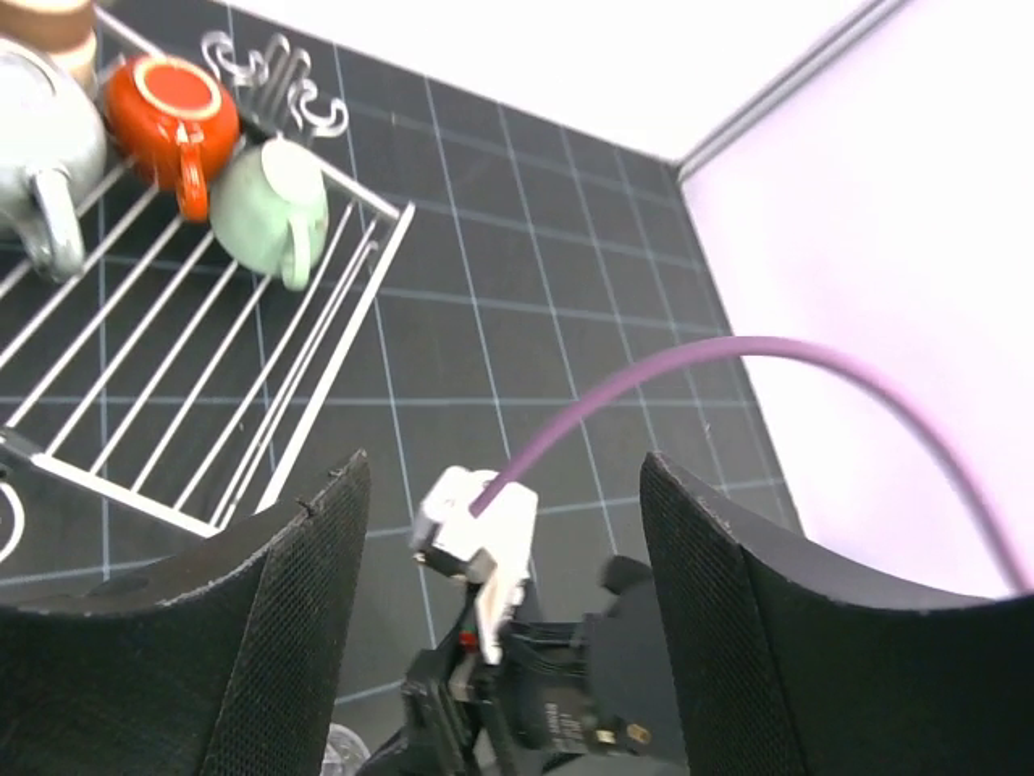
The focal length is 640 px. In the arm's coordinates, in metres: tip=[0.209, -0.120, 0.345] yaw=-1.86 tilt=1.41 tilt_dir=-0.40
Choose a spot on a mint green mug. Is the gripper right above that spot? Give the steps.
Mint green mug: pixel (267, 210)
Going straight down, the gripper lands at: (204, 636)
Error right in the image ≈ -0.034 m (measured in the arm's xy plane; from this camera angle, the point appears right of the landing spot)
Error up in the image ≈ 0.259 m
Image right, in the arm's axes = (cos(yaw), sin(yaw)) = (cos(-1.86), sin(-1.86)) = (-0.285, -0.958)
Image up, in the arm's axes = (-sin(yaw), cos(yaw)) = (0.958, -0.285)
Move = error right · image right + error up · image up = -0.034 · (-0.285, -0.958) + 0.259 · (0.958, -0.285) = (0.258, -0.041) m
Goal = tip + move = (0.209, -0.120) + (0.258, -0.041) = (0.467, -0.161) m
Distance to move = √(0.258² + (-0.041)²) = 0.261 m
Lined up (within 0.02 m)? 0.261 ≥ 0.02, so no
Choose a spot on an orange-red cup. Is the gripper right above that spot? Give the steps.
Orange-red cup: pixel (173, 120)
Going straight down, the gripper lands at: (204, 636)
Error right in the image ≈ -0.103 m
Error up in the image ≈ 0.292 m
Image right, in the arm's axes = (cos(yaw), sin(yaw)) = (cos(-1.86), sin(-1.86)) = (-0.285, -0.958)
Image up, in the arm's axes = (-sin(yaw), cos(yaw)) = (0.958, -0.285)
Move = error right · image right + error up · image up = -0.103 · (-0.285, -0.958) + 0.292 · (0.958, -0.285) = (0.309, 0.015) m
Goal = tip + move = (0.209, -0.120) + (0.309, 0.015) = (0.518, -0.105) m
Distance to move = √(0.309² + 0.015²) = 0.309 m
Lined up (within 0.02 m)? 0.309 ≥ 0.02, so no
